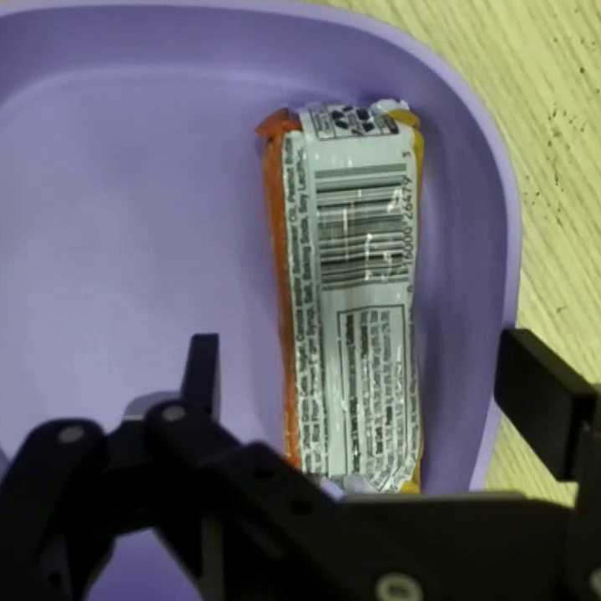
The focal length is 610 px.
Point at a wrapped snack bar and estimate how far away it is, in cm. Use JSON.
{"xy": [350, 251], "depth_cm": 16.2}
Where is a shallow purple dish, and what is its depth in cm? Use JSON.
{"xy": [83, 234], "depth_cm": 19.5}
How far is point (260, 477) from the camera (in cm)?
9.2
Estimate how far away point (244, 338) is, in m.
0.20
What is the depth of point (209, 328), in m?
0.20
